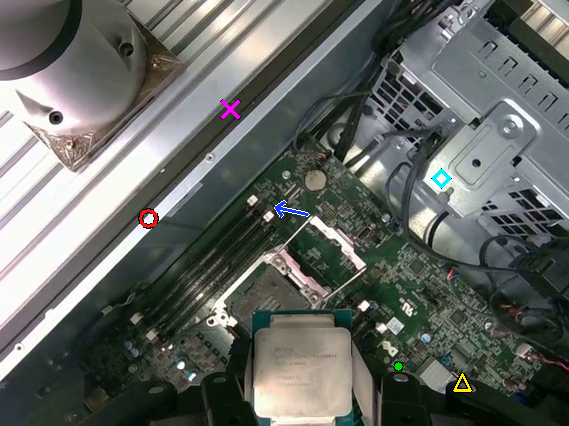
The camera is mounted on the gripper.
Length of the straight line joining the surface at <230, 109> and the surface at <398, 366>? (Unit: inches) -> 10.6 inches
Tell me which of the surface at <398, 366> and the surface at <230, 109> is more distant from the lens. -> the surface at <398, 366>
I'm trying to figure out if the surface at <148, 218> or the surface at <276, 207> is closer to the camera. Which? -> the surface at <148, 218>
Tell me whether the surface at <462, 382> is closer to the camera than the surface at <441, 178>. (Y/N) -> Y
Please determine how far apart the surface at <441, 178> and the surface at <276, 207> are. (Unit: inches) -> 5.7 inches
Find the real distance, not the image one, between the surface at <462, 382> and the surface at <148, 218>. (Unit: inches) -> 6.1 inches
